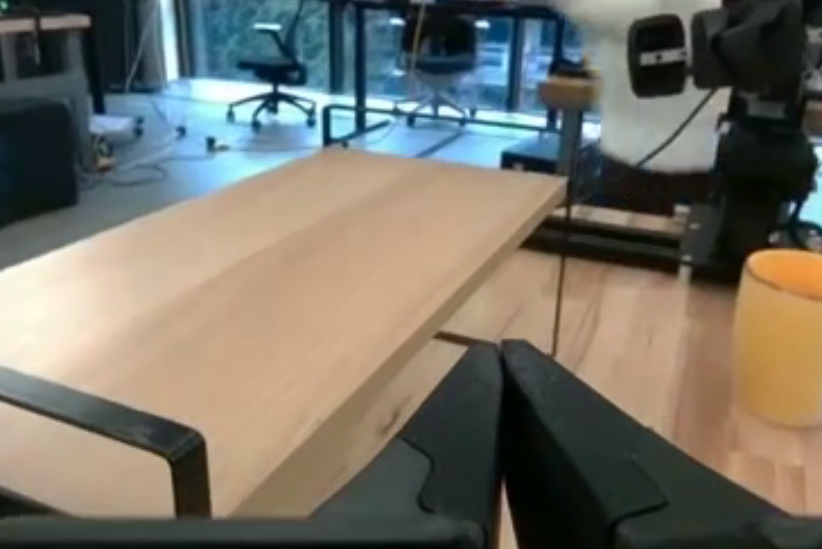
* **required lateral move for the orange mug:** Right.
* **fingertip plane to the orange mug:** 0.321 metres.
